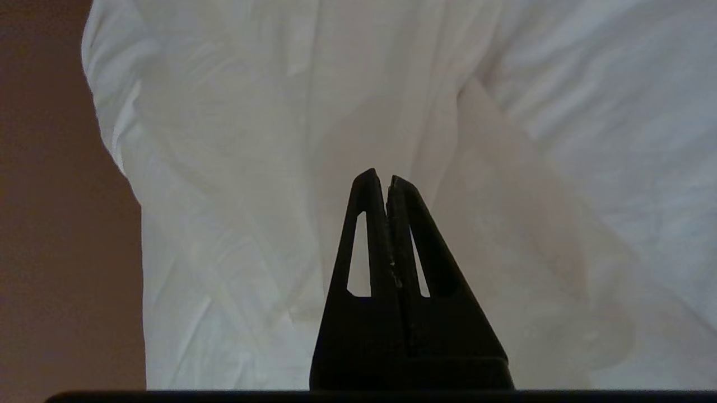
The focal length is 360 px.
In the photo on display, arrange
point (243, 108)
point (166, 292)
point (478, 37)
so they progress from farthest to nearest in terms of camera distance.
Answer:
point (166, 292), point (243, 108), point (478, 37)

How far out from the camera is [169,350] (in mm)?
485

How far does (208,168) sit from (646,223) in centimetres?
33.0

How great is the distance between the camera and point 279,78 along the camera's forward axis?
28.7 centimetres

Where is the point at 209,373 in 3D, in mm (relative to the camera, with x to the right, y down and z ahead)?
(-179, 201, 422)

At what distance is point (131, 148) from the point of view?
39.0 cm

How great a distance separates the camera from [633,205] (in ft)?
0.686

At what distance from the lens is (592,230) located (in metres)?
0.215

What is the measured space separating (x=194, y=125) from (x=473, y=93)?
251mm

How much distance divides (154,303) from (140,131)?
0.932 ft

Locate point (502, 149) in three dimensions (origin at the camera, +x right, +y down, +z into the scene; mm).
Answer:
(89, -33, 224)

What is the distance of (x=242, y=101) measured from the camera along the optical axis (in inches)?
12.38

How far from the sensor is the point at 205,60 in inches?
13.07

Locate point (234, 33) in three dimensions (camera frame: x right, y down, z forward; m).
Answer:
(-0.111, -0.150, 0.317)

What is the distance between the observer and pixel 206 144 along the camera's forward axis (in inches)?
12.89

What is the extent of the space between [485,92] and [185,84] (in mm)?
274

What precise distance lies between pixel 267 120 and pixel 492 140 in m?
0.175

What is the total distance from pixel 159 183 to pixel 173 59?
0.404ft

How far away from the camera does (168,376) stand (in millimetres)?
477

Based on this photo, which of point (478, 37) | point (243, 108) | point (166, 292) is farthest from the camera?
point (166, 292)

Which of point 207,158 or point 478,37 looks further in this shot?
point 207,158

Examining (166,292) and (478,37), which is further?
(166,292)

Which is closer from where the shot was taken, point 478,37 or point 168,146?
point 478,37
